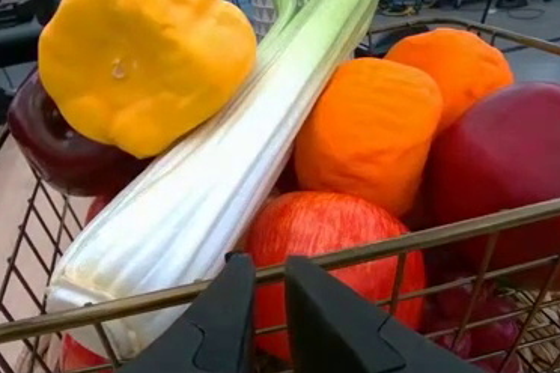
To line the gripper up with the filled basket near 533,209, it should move 7 centimetres to the right and 0 centimetres up.
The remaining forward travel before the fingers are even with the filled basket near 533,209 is 3 centimetres.
